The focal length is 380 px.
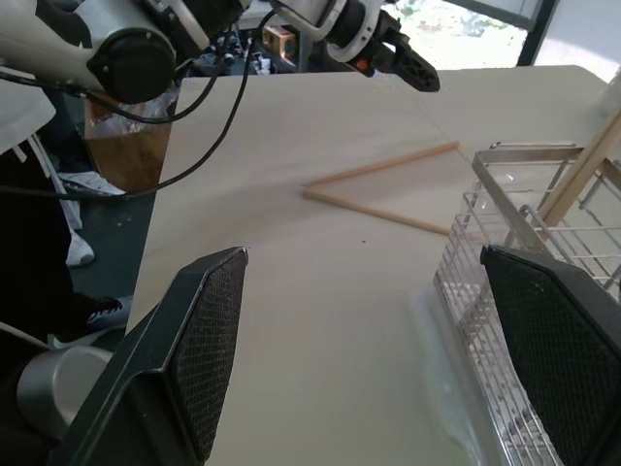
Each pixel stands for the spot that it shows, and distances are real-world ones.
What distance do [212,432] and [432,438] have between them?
0.802ft

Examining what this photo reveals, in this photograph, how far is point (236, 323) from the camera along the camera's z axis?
0.091 metres

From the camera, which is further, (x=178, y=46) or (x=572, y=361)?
(x=178, y=46)

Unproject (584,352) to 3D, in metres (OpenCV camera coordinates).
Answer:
(0.046, 0.020, 0.062)

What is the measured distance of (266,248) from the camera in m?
0.391

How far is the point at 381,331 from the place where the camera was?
328 mm

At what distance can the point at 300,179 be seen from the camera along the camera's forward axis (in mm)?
476

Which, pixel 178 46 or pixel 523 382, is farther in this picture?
pixel 178 46

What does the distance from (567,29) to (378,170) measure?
81.8 cm

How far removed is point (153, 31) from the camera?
27.5 centimetres

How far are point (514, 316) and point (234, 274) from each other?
0.065 metres

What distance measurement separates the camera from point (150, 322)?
6.5 centimetres

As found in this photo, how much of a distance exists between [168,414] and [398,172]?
1.535ft

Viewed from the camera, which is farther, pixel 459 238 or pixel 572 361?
pixel 459 238

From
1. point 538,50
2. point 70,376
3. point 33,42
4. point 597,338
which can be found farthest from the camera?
point 538,50

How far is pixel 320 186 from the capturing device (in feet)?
1.534

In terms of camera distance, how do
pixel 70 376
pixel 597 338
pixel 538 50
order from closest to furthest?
pixel 597 338, pixel 70 376, pixel 538 50

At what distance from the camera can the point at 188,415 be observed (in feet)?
0.203

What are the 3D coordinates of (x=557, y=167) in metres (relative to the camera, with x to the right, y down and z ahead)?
(0.179, -0.047, 0.271)

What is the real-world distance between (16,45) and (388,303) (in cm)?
33.9

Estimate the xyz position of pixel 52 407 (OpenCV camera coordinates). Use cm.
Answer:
(-23.1, 15.8, 34.4)

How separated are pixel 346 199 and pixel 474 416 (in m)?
0.259

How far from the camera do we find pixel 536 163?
0.855 ft
